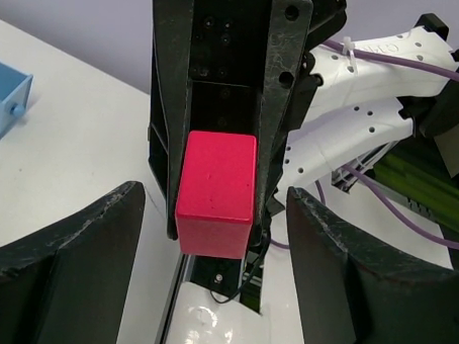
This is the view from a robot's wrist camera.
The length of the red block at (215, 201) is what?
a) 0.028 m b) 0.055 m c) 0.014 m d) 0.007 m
b
